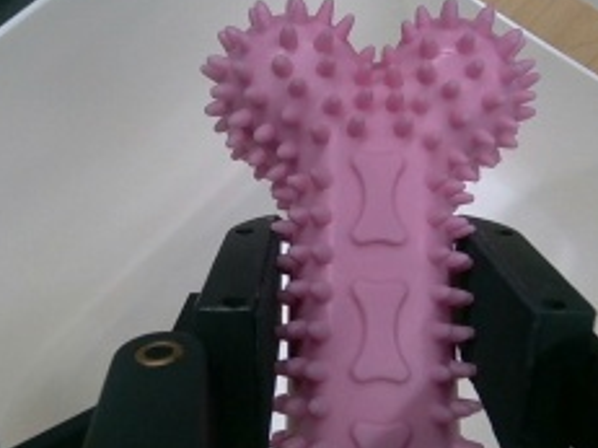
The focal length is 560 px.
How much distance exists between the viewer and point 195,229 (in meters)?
0.27

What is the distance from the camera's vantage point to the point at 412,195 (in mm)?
92

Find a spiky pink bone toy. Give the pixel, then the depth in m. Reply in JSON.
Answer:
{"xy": [374, 203], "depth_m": 0.090}

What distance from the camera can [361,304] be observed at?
0.09 metres

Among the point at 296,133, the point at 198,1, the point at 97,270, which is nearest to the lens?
the point at 296,133

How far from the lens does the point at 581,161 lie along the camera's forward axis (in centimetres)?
23.6

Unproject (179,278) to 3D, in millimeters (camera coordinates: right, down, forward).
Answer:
(-55, 25, 264)

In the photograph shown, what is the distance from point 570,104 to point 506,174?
59 millimetres

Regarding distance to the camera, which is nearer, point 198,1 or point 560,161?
point 198,1

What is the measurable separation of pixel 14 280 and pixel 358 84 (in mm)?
165

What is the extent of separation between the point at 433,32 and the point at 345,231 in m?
0.04

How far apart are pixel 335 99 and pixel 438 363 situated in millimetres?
45

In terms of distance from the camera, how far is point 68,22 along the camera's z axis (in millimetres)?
167

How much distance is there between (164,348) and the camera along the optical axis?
71 millimetres

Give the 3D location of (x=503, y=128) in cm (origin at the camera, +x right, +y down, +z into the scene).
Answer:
(3.7, -1.7, 10.0)

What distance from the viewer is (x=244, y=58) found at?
10.0 centimetres

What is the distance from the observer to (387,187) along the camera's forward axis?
3.59 inches

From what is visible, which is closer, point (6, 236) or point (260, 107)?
point (260, 107)
